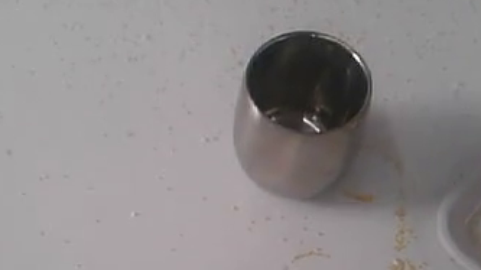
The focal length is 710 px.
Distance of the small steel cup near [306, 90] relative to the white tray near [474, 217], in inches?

~4.9 in

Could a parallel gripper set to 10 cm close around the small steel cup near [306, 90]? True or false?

True

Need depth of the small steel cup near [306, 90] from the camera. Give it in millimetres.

~417 mm

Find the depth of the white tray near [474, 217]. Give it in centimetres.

~42.3 cm

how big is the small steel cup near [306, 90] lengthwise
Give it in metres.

~0.090 m

